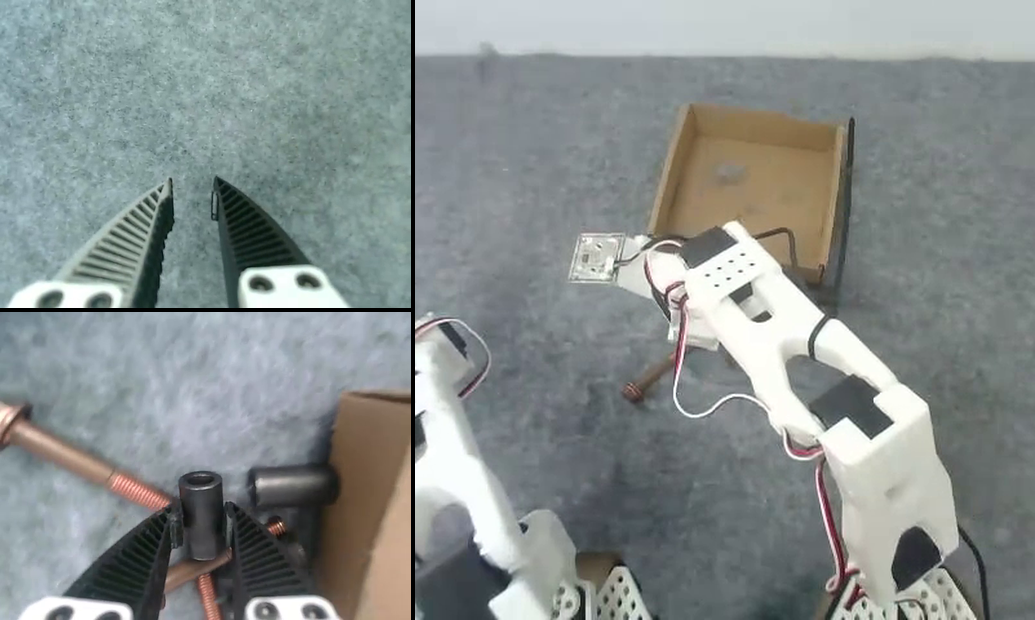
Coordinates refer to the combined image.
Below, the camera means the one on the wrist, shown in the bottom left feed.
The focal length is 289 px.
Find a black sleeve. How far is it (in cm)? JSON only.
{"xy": [200, 511], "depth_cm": 11.0}
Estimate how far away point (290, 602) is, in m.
0.073
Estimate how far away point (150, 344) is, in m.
0.112
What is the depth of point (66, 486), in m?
0.127
